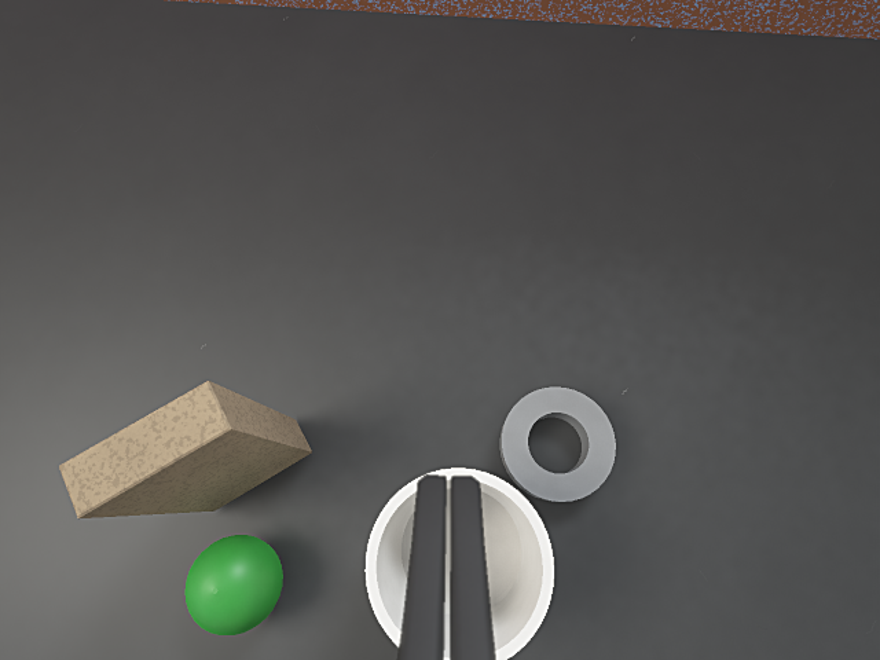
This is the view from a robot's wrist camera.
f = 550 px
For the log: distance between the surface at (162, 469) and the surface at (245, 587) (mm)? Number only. 87
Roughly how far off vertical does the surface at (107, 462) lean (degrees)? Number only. 90
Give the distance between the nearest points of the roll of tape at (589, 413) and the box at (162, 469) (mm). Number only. 106
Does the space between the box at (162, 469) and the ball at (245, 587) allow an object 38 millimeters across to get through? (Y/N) N.
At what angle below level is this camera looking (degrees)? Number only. 73
